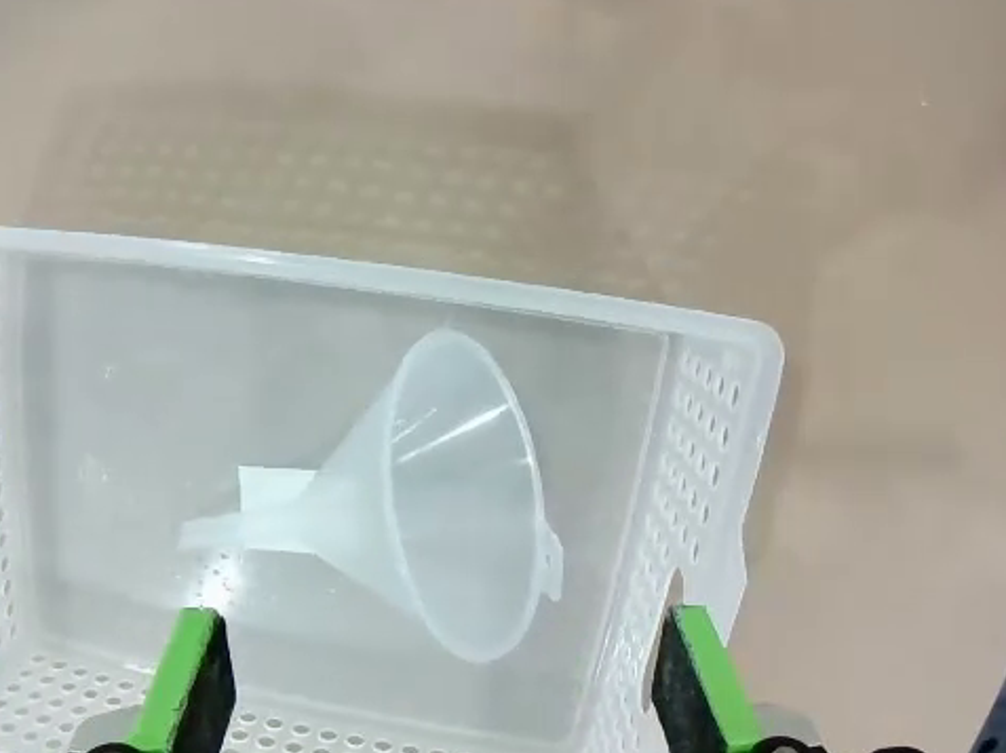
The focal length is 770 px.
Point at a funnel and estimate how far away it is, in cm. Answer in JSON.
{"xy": [448, 496], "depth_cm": 28.6}
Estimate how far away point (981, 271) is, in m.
0.234
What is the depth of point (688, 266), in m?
0.252
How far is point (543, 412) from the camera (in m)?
0.273
